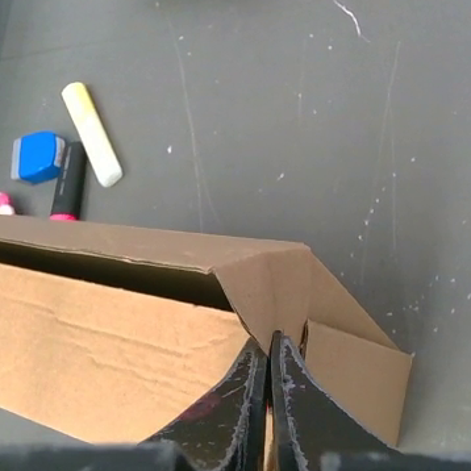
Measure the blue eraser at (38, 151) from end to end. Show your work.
Physical span ≈ 4.8 cm
Opposite edges: (36, 183), (40, 132)
Span in the image = √((40 - 36)² + (183 - 132)²) = 51 px
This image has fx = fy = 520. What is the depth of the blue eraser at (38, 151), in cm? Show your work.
Depth = focal length · physical span / span in the image = 520 · 4.8 / 51 = 48.9 cm
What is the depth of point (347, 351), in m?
0.213
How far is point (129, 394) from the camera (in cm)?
18.7
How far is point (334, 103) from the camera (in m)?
0.383
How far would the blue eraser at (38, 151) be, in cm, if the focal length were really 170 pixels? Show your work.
Depth = focal length · physical span / span in the image = 170 · 4.8 / 51 = 16.0 cm
